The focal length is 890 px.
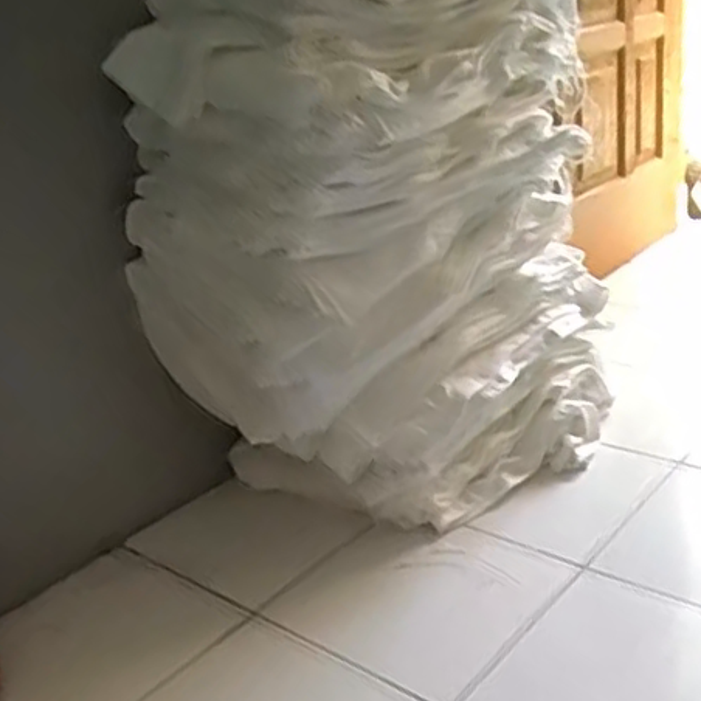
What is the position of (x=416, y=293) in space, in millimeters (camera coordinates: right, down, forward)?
(89, -76, 1202)

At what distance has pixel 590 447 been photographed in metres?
1.399

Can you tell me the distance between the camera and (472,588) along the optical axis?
1.144m

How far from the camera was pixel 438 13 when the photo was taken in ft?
3.690

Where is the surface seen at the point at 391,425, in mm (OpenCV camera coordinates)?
(57, 104, 1239)

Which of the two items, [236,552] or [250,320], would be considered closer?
[250,320]

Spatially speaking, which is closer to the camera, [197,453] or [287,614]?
[287,614]

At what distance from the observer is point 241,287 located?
1.170 meters

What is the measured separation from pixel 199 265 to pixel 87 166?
0.201 metres

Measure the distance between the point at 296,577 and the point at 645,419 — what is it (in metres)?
1.353

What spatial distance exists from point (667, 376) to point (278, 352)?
5.408 ft

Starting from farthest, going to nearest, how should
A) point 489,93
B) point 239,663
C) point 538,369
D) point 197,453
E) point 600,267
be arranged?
point 600,267 > point 197,453 > point 538,369 > point 489,93 > point 239,663

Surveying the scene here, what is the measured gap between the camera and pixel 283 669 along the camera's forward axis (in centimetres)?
107.1

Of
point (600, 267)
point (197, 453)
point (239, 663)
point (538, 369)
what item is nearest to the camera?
point (239, 663)

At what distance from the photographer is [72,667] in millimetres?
1073

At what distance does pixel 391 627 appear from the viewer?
44.05 inches

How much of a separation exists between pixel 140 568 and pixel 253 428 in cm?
24.9

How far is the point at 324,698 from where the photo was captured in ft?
3.343

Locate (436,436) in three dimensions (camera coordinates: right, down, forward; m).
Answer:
(0.119, 0.118, 1.235)

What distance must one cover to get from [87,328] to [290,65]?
0.569 meters

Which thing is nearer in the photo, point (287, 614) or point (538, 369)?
point (287, 614)

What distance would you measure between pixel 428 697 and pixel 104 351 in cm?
74.4

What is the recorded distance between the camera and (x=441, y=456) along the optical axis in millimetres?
1250
